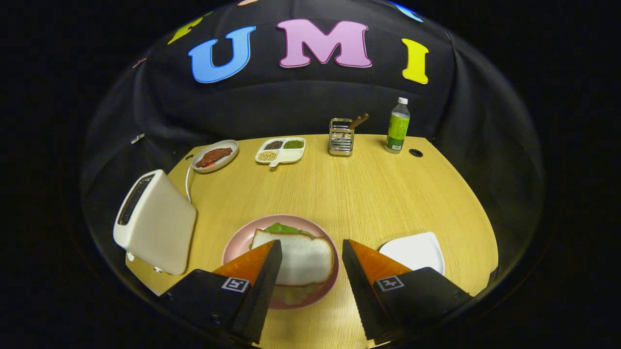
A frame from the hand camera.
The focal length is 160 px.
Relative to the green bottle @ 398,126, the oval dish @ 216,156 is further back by 3.5in.
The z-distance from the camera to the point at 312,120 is 24.9in.
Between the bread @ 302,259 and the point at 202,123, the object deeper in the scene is the point at 202,123.
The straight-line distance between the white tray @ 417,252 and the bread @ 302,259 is 8.6in.
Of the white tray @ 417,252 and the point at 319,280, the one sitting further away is the white tray @ 417,252.
